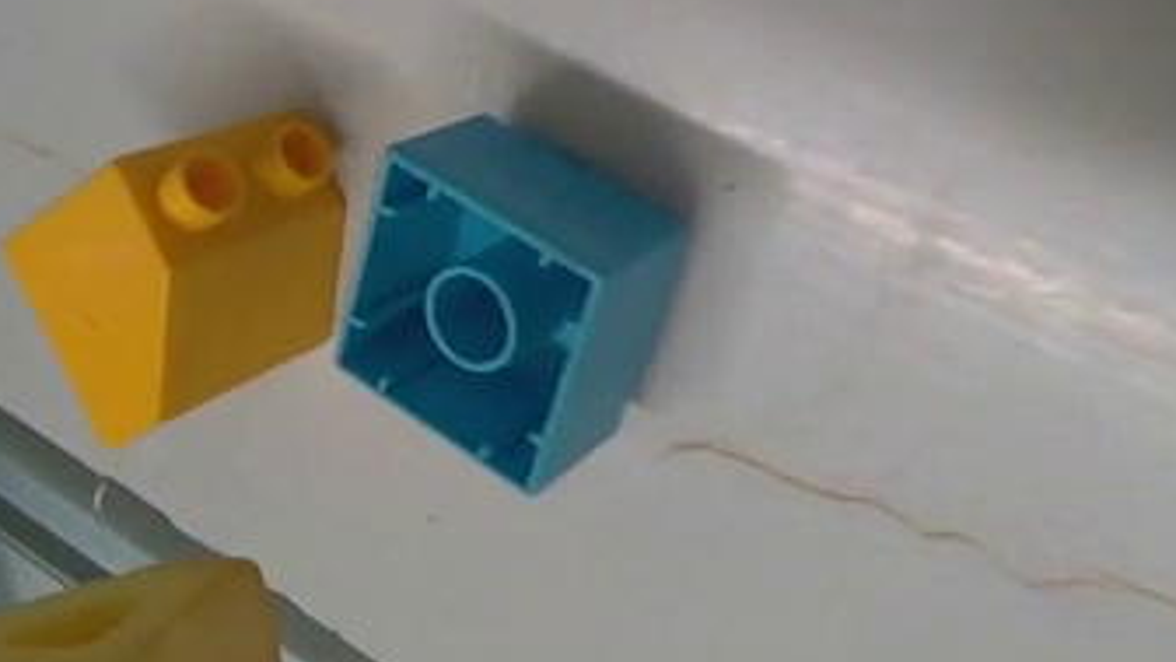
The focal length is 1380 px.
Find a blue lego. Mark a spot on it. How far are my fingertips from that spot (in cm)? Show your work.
Where the fingertips would meet: at (776, 632), depth ≈ 9.4 cm
Blue lego: at (519, 271), depth ≈ 15.8 cm
Forward = object depth - fingertip depth = 15.8 - 9.4 = 6.4 cm
Right of the fingertips ≈ -2.8 cm
Down from the fingertips ≈ -1.9 cm
Distance = √(forward² + right² + down²) = √(6.4² + (-2.8)² + (-1.9)²) = 7.2 cm
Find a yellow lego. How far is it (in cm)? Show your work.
Location: (176, 278)
Opposite edges: (50, 336), (338, 192)
Apparent size = √((338 - 50)² + (336 - 192)²) = 322 px
Real size ≈ 4.1 cm
Depth = focal length × real size / apparent size = 1380 × 4.1 / 322 = 17.6 cm
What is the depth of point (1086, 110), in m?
0.143
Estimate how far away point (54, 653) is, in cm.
7.7
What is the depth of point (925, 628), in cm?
16.7
